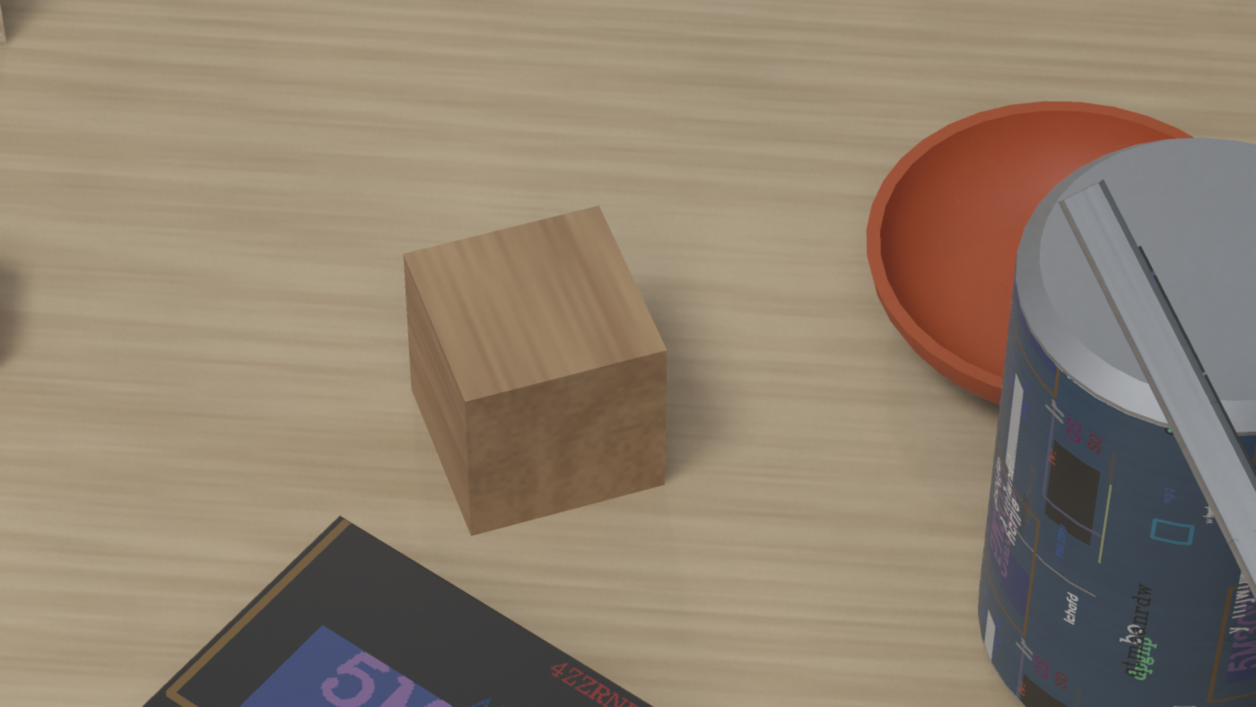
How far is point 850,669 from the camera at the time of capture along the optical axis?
0.80m

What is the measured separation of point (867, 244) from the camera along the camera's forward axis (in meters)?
0.84

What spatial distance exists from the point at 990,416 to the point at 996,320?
0.03 meters

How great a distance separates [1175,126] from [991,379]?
0.366ft

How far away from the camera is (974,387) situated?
822 mm

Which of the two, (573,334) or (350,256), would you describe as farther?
(350,256)

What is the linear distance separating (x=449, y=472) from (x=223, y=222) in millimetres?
93

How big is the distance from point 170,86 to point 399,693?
0.21 meters

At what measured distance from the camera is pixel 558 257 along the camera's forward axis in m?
0.81

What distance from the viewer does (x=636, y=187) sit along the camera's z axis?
2.908 feet

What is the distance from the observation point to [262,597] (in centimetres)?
77.3

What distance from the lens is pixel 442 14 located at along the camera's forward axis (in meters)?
0.92

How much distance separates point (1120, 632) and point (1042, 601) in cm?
1.7

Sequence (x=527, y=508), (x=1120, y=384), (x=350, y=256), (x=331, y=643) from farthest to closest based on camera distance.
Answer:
(x=350, y=256) > (x=527, y=508) > (x=331, y=643) > (x=1120, y=384)

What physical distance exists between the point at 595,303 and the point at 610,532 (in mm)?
50

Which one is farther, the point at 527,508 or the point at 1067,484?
the point at 527,508

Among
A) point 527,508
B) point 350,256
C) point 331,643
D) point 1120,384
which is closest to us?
point 1120,384

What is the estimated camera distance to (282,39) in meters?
0.92

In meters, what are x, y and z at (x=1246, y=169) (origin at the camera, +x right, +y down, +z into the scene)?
(0.117, -0.035, 0.737)

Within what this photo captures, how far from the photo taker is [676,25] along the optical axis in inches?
36.29

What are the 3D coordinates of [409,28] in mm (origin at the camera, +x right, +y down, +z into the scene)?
(-51, -77, 921)

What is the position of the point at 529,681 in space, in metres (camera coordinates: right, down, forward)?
(-0.019, 0.064, 0.759)

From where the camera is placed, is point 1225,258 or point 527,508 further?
point 527,508
